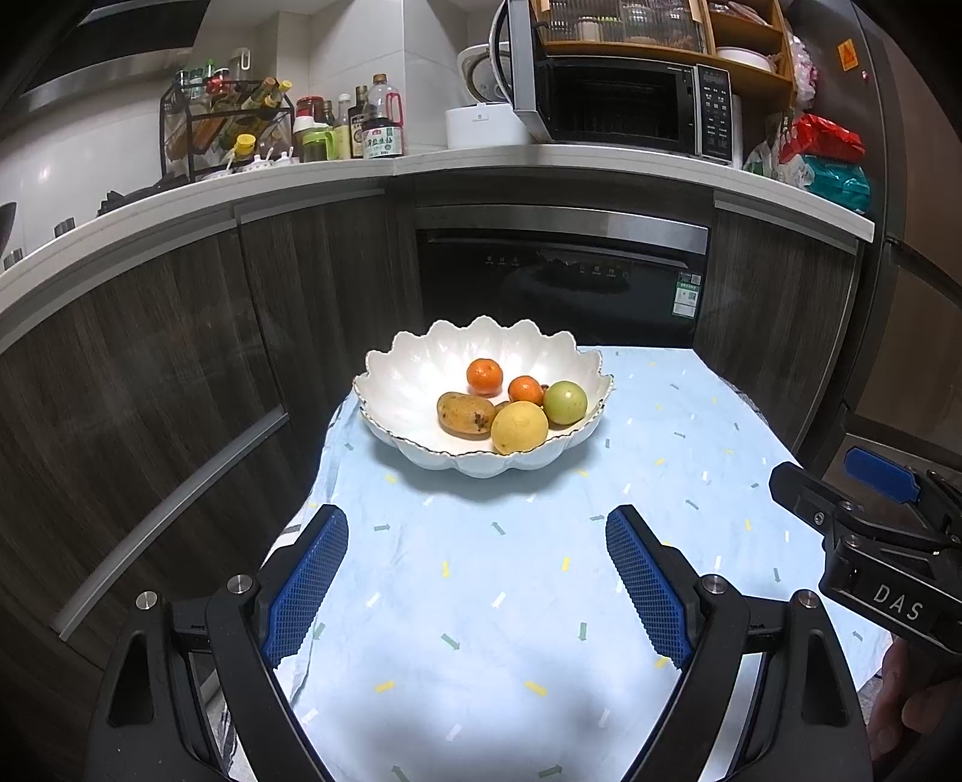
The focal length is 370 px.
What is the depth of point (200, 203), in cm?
31.7
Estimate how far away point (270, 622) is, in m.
0.061
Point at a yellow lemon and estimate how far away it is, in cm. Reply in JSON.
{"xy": [520, 426], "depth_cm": 34.1}
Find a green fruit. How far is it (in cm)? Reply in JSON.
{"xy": [566, 402], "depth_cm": 38.0}
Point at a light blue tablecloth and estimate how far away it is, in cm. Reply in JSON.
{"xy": [510, 602], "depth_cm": 24.9}
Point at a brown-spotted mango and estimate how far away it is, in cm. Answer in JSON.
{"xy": [465, 412], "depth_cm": 38.3}
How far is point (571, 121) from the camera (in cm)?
63.9
